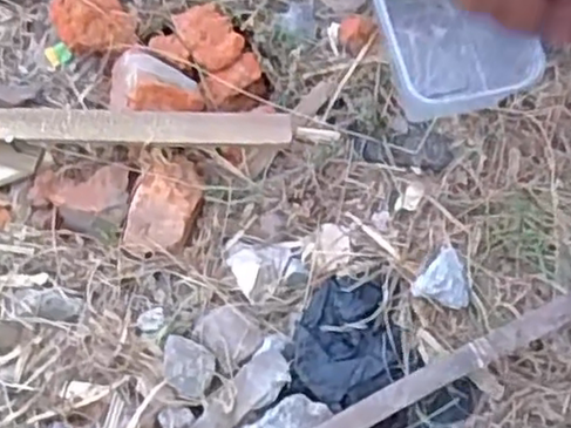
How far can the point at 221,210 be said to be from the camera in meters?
0.46

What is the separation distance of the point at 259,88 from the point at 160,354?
17.5 centimetres

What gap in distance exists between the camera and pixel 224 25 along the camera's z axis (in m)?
0.48

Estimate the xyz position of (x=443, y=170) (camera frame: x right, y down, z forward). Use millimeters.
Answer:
(91, -25, 460)

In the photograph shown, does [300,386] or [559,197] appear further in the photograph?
[559,197]

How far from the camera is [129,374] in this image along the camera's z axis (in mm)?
415

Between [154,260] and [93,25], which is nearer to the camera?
[154,260]

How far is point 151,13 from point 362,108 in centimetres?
14.7

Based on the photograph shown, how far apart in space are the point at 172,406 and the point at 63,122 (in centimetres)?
17.1

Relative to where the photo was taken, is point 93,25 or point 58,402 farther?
point 93,25

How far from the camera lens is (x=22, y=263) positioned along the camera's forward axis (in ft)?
1.43

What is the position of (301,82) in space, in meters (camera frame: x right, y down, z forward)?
(0.010, -0.080, 0.483)

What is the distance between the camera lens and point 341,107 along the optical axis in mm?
480

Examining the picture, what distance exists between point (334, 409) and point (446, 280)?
96 mm

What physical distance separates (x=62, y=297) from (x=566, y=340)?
10.98 inches

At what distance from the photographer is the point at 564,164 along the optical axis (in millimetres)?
465

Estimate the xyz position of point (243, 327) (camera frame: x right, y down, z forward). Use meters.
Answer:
(-0.024, 0.064, 0.433)

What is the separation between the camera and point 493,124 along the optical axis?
0.48 m

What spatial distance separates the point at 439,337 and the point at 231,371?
0.12m

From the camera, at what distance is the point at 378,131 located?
46.5 cm

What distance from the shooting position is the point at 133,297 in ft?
1.42
